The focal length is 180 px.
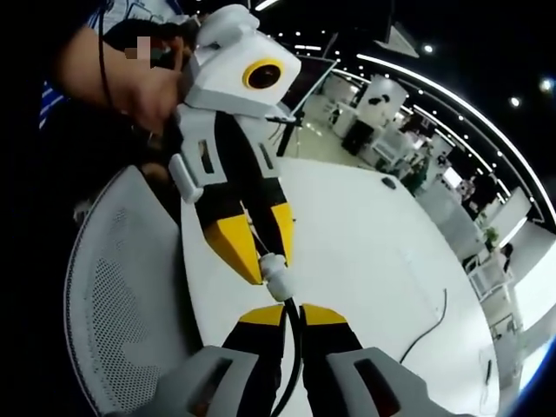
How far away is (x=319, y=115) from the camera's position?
4137mm

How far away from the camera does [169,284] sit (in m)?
0.242

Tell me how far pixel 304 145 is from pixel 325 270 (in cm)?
278.3

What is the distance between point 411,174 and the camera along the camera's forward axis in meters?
2.053

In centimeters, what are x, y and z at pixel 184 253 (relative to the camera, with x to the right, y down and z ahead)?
(-18.3, 6.8, 29.2)

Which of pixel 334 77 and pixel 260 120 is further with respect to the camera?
pixel 334 77

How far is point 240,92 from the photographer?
0.353ft

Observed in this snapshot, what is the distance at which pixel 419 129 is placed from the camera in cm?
239.1

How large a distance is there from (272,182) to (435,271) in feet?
2.503

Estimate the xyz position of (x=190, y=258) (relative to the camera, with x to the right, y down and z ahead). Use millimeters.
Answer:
(-170, 76, 291)

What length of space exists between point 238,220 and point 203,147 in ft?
0.182

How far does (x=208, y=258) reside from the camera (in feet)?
0.999

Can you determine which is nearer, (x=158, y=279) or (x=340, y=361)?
(x=340, y=361)

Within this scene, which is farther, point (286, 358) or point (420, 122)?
point (420, 122)

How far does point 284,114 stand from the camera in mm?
536

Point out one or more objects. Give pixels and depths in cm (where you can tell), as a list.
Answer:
- grey mesh chair (112, 295)
- white plug (272, 272): 11.6 cm
- black cable (297, 349)

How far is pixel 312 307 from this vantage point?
95 millimetres

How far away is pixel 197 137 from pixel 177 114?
2.6 centimetres
